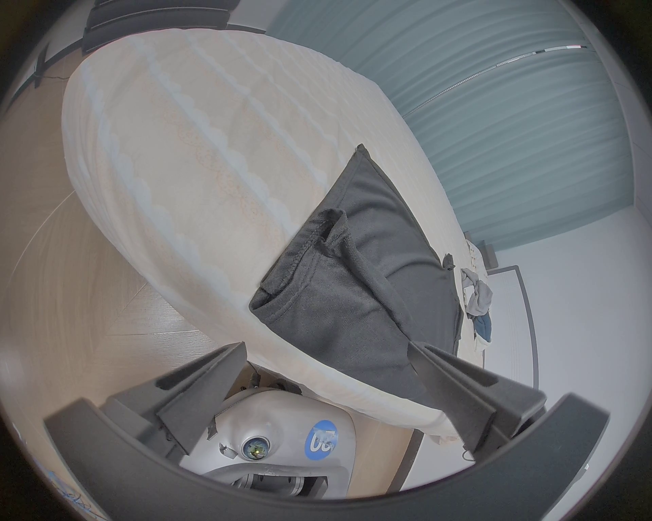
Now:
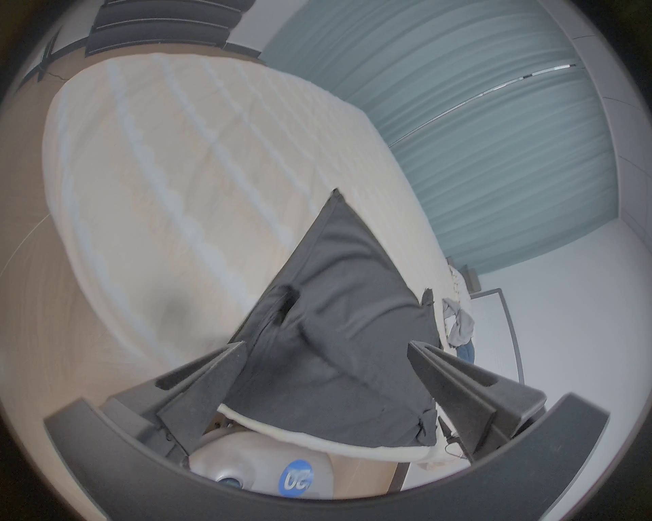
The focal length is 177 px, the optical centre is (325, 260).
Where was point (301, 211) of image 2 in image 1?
[331, 159]
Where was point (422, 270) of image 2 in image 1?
[442, 236]
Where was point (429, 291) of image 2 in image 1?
[449, 256]
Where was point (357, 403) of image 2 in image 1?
[392, 344]
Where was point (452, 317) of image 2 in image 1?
[471, 287]
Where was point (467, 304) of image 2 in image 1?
[484, 278]
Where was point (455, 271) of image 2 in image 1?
[472, 246]
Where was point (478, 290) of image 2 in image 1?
[495, 267]
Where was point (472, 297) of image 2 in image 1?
[488, 273]
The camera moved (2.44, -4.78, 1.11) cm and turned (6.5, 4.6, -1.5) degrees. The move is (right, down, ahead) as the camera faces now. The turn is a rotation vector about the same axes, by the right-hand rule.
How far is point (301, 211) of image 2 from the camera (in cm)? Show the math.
In image 1: (331, 159)
Lens distortion: too large to triangulate
Depth ≈ 22.2 cm
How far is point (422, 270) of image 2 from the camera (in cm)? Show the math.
In image 1: (442, 236)
Lens distortion: too large to triangulate
Depth ≈ 58.9 cm
